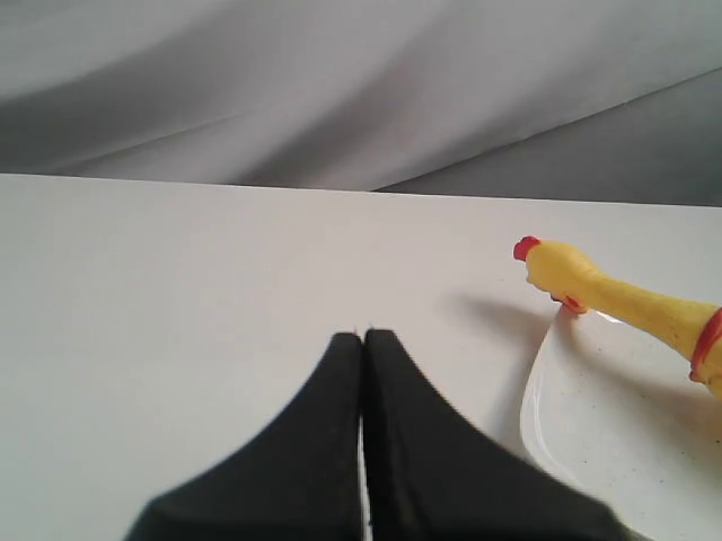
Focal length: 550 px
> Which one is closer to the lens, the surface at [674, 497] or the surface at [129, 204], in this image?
The surface at [674, 497].
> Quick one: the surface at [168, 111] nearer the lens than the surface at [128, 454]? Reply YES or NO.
NO.
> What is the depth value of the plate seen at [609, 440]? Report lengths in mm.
339 mm.
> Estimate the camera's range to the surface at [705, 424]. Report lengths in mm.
351 mm.
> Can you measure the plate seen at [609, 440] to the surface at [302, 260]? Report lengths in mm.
285 mm.
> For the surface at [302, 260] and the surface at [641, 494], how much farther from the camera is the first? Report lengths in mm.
204 mm.
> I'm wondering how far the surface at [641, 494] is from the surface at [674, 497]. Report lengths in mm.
17 mm.
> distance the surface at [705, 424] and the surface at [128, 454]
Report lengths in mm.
352 mm.
